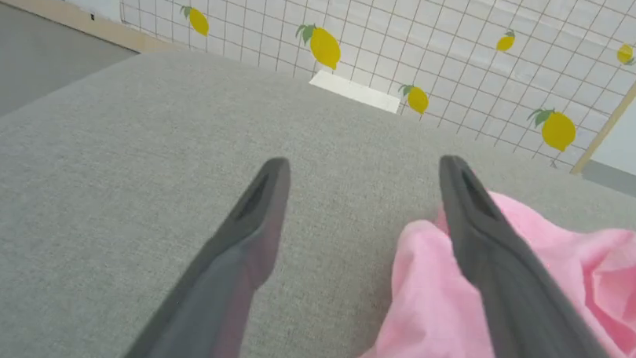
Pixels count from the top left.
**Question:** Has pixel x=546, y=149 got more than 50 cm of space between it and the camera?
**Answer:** Yes.

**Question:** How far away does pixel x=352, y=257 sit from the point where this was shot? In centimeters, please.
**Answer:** 26 cm or so.

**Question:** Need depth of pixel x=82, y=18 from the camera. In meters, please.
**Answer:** Maybe 1.11 m.

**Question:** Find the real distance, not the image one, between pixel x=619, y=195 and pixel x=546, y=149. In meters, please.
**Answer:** Best guess: 0.55 m.

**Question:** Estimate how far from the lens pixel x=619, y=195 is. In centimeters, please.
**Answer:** That's 40 cm.

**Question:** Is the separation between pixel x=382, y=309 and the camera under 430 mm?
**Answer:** Yes.

